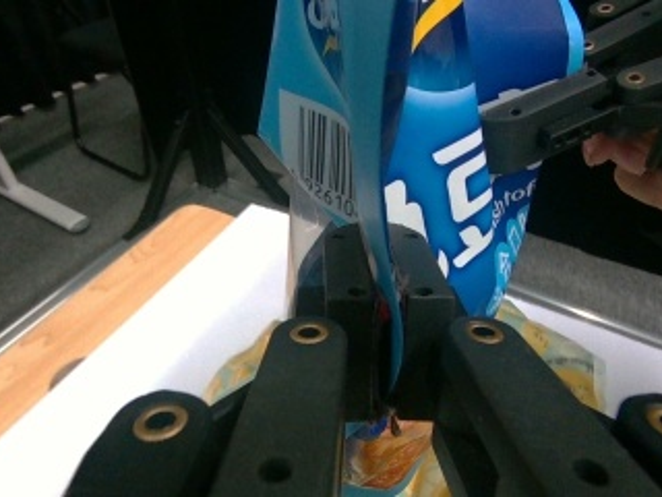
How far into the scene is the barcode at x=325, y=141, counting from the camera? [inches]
Approximately 4.8 inches.
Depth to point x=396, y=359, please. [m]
Approximately 0.083 meters.
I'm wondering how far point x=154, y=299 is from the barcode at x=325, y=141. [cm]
Approximately 36.3 centimeters.
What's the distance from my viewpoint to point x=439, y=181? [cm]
Approximately 10.9 centimeters.
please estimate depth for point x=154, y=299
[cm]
Approximately 43.2 centimeters.
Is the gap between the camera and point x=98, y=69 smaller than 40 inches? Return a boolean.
False
